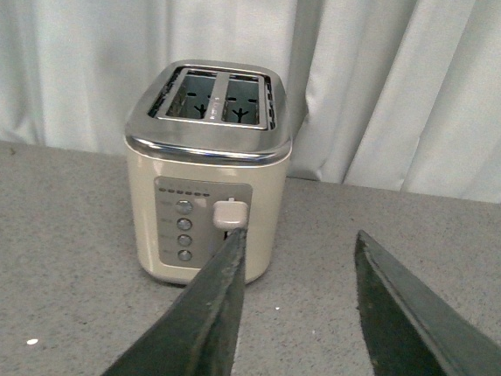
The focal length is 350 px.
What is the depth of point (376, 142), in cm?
54.6
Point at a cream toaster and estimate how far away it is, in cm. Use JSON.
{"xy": [195, 144], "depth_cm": 28.7}
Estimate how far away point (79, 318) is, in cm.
34.2
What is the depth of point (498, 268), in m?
0.476
